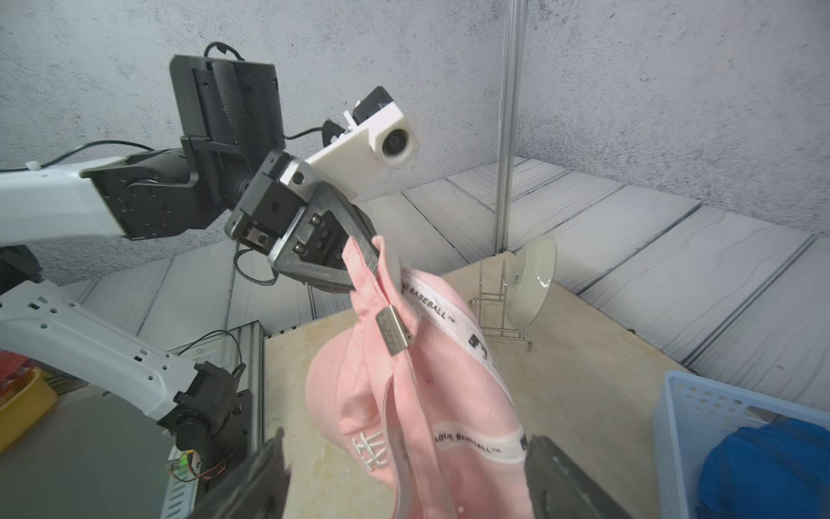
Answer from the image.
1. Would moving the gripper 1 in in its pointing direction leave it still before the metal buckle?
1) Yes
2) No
1) Yes
